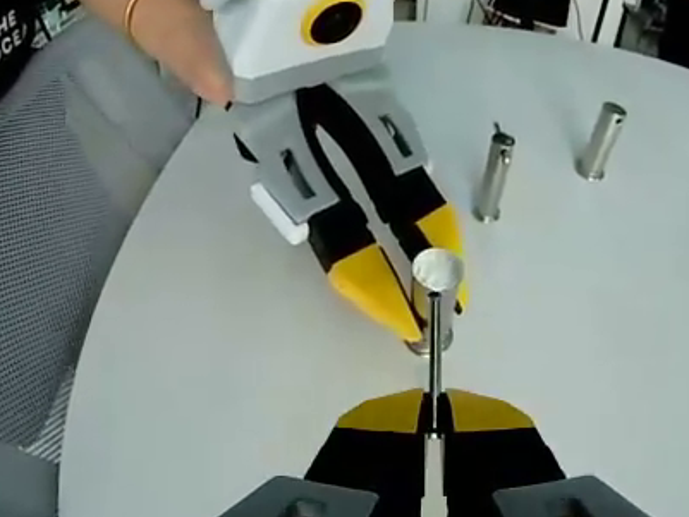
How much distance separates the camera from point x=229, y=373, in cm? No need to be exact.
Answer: 18 centimetres.
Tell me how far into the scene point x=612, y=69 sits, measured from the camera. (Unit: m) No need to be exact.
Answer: 0.35 metres.
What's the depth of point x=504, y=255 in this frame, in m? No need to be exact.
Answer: 0.21 metres.
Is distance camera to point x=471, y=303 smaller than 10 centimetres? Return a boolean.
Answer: False
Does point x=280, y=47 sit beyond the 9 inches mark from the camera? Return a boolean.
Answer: False
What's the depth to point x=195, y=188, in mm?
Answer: 277 millimetres.
